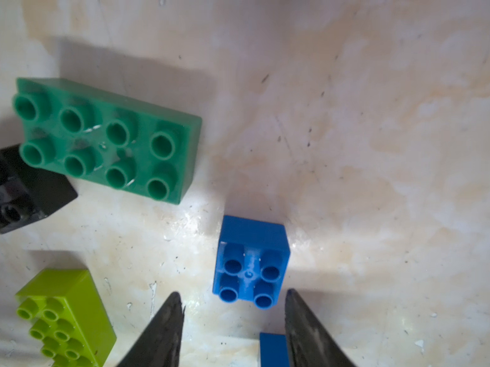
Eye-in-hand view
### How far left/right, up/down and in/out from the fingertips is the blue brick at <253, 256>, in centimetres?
0.8 cm right, 1.9 cm up and 0.7 cm forward

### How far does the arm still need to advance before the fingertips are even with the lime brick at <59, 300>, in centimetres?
1.4 cm

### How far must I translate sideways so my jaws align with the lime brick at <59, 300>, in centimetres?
9.6 cm left

